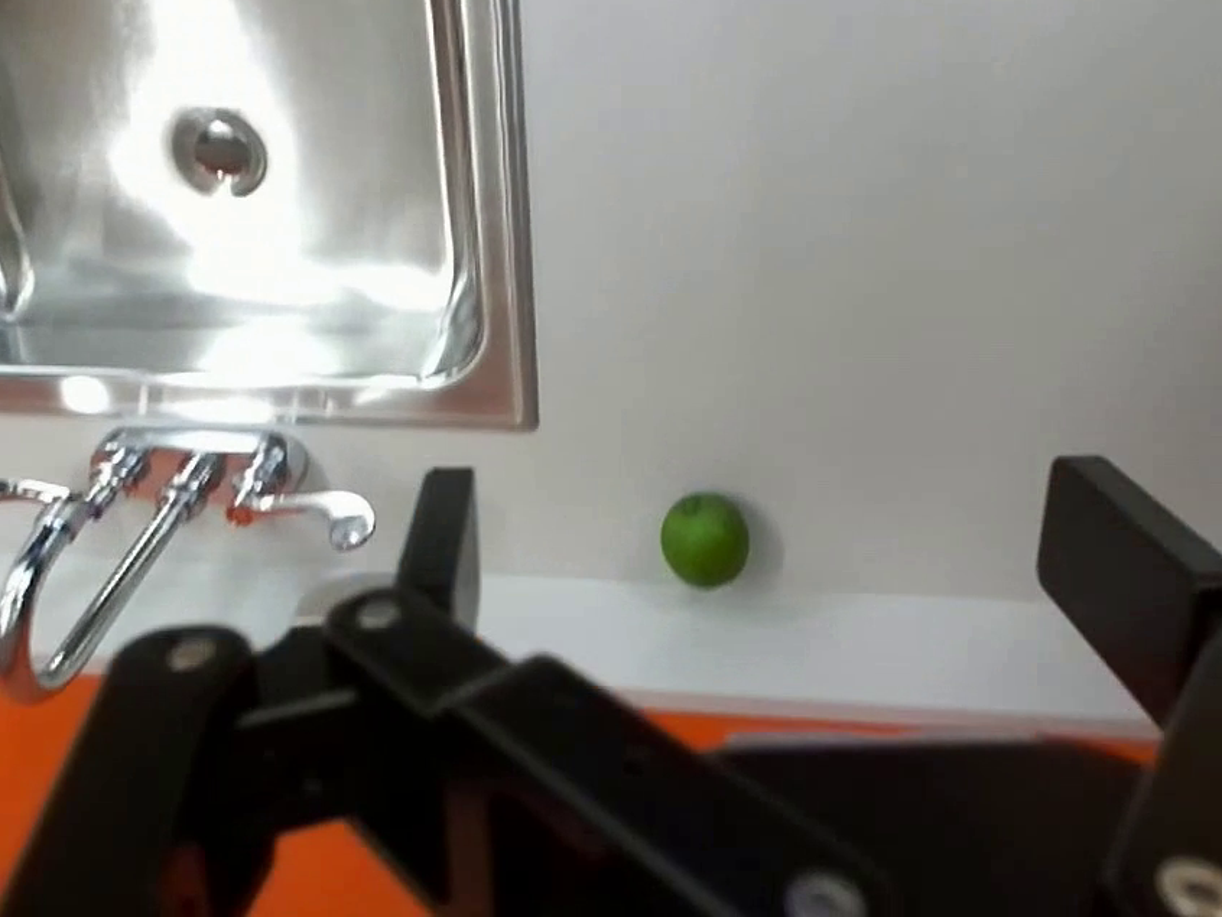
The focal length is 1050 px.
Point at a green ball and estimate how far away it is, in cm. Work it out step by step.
Pixel: (705, 540)
Edge pixels: (704, 491), (704, 589)
Apparent span = 589 - 491 = 98 px
Real span ≈ 6.9 cm
Distance from the camera = focal length × real span / apparent span = 1050 × 6.9 / 98 = 73.9 cm
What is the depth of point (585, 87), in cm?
59.0
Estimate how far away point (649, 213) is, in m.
0.624
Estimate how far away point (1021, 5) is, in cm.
54.3
